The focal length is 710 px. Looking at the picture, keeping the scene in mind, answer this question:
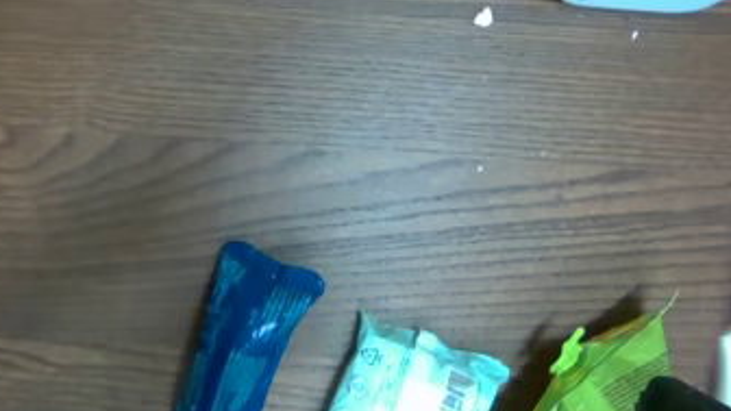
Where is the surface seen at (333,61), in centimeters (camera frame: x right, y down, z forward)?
(-1.9, -8.5, 41.7)

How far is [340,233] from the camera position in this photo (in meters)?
0.416

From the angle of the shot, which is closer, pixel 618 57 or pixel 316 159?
pixel 316 159

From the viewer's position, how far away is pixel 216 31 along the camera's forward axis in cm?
40.7

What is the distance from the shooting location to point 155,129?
0.401 m

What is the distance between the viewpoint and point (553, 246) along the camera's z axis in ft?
1.424

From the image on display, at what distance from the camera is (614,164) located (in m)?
0.440

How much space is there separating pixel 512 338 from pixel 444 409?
6.6 centimetres

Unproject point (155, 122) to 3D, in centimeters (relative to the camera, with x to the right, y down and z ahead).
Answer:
(-12.3, -4.8, 40.1)

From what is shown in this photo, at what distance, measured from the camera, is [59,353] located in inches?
15.39

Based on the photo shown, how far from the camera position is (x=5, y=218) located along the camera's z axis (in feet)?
1.270

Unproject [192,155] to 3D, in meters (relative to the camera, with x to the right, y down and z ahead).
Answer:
(-0.102, -0.029, 0.404)

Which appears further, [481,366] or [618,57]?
[618,57]

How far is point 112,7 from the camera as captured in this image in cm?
39.8

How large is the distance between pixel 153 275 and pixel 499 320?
20.2cm

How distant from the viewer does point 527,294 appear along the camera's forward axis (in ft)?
1.416

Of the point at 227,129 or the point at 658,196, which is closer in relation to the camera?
the point at 227,129

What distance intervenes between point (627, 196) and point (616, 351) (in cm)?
9.4

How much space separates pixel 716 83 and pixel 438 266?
0.198m

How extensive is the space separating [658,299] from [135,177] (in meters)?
0.311

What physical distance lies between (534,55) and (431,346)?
0.592 feet
